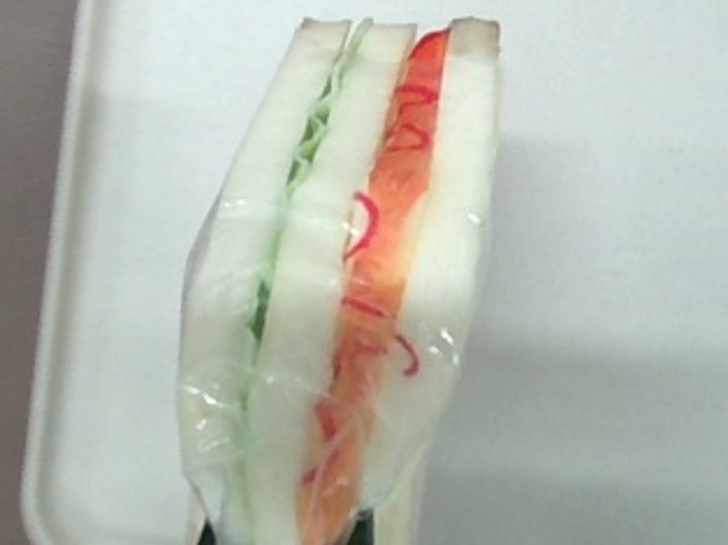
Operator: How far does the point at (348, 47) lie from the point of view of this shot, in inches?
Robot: The depth is 6.9 inches.
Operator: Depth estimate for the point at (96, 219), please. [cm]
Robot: Somewhere near 30.5 centimetres.
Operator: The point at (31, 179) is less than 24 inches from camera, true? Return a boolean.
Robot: true
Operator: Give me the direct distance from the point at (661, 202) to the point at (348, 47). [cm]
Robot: Approximately 16.9 centimetres.
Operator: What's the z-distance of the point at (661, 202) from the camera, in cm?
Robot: It's 30.6 centimetres away.
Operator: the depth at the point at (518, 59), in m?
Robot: I'd say 0.300 metres.
